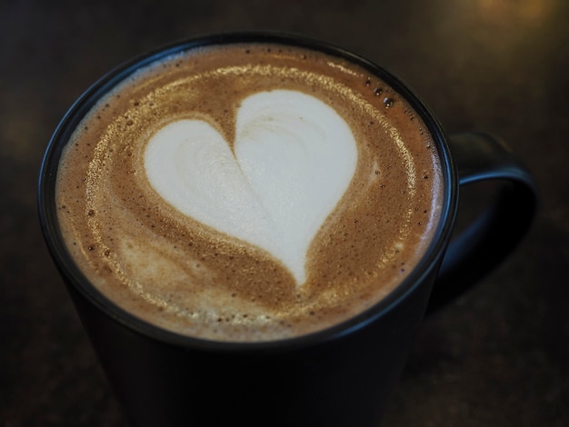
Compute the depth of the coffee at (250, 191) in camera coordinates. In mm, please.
About 250mm.
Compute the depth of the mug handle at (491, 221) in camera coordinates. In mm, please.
About 285mm.
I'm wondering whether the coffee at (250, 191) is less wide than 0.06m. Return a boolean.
False
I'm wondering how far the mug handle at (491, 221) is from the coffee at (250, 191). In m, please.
About 0.069m.
